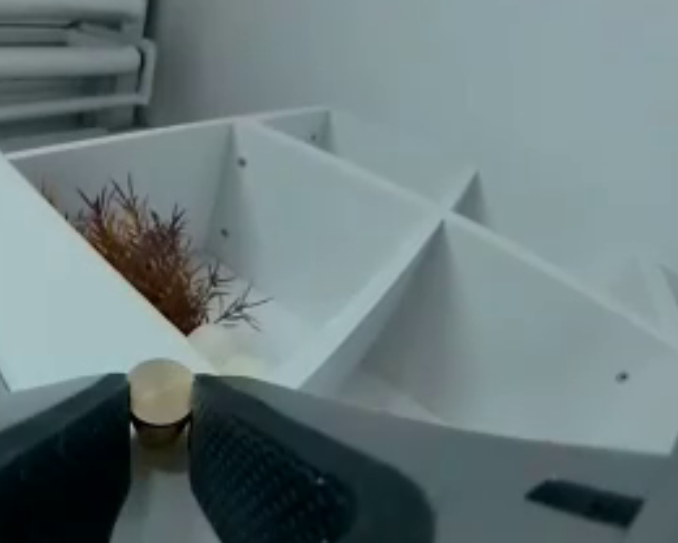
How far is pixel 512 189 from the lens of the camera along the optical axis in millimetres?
714

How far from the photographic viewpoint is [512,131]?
2.624 feet

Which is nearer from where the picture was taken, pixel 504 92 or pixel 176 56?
pixel 504 92

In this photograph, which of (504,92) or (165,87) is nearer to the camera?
(504,92)

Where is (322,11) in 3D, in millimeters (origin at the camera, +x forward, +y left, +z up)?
(857, -5, 613)

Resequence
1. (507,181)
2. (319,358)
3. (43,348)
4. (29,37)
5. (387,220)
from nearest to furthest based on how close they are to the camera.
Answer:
(43,348) < (319,358) < (387,220) < (507,181) < (29,37)

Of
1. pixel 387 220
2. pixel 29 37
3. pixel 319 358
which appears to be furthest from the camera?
pixel 29 37

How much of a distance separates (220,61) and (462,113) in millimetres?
690

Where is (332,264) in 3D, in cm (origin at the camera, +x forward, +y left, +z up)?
(56.7, 0.8, 0.9)

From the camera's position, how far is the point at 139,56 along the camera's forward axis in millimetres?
937

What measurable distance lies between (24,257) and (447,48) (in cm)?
88.2

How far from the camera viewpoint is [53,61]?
2.249 feet

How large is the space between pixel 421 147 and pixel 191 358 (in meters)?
0.703

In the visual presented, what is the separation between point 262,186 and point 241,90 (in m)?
0.619

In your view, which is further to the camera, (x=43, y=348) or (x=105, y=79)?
(x=105, y=79)

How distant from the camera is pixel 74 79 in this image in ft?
2.691

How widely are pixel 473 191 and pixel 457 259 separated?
28.5 cm

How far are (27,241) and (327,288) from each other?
18.63 inches

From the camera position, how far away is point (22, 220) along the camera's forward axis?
0.127 metres

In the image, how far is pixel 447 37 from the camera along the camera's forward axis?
30.73 inches

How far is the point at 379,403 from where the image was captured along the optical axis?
561mm

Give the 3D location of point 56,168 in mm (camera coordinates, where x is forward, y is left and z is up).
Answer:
(308, 271, 96)

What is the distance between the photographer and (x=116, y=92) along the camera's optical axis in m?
0.965
